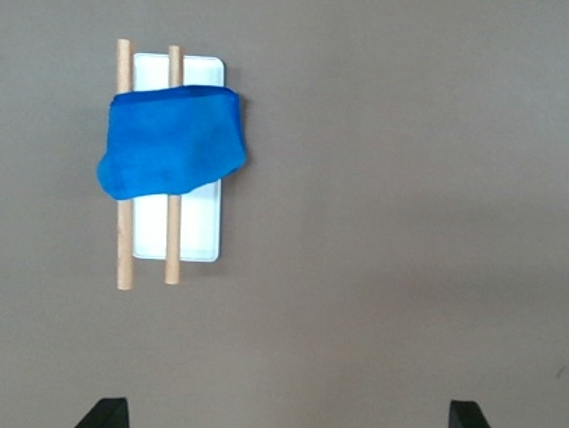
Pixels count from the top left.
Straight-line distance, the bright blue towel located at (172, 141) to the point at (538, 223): 44.2 centimetres.
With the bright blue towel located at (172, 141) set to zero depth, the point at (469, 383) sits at 14.3 centimetres.
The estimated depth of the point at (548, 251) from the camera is 64.9 centimetres.
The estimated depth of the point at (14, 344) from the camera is 70.4 centimetres.
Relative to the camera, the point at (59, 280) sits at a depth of 68.9 centimetres.
